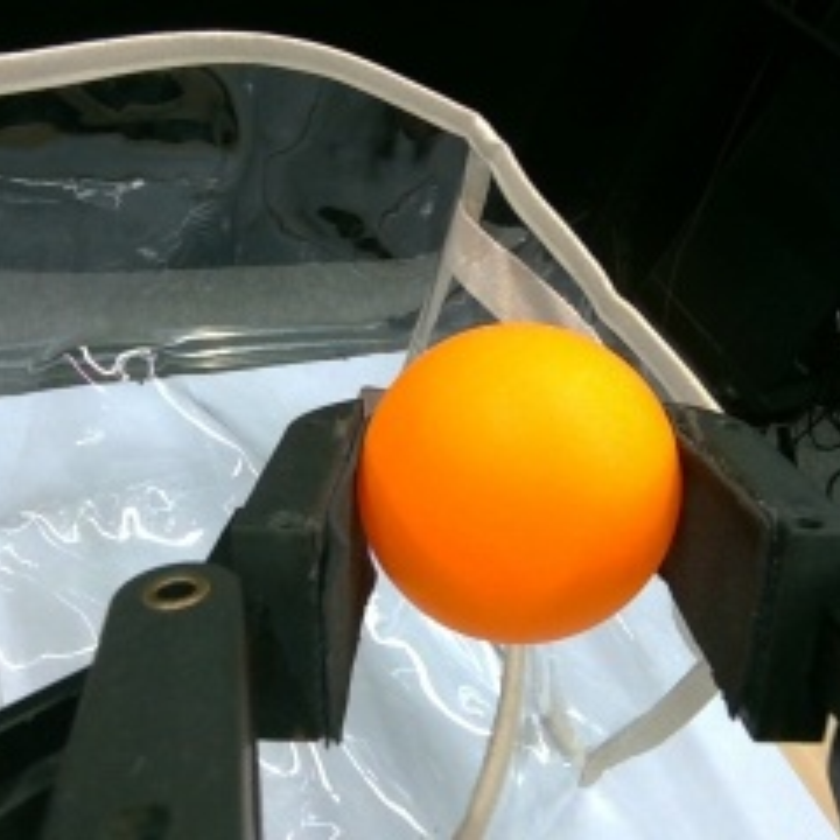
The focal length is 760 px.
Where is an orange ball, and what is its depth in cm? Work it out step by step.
Location: (519, 481)
Edge pixels: (519, 323), (519, 642)
Size in the image = 642 − 323 = 319 px
Real size ≈ 3.7 cm
Depth = focal length × real size ÷ size in the image = 760 × 3.7 ÷ 319 = 8.8 cm
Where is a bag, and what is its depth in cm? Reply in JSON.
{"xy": [89, 253], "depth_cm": 30.2}
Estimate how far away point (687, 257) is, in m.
1.459
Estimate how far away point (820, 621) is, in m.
0.072
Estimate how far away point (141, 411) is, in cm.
38.2
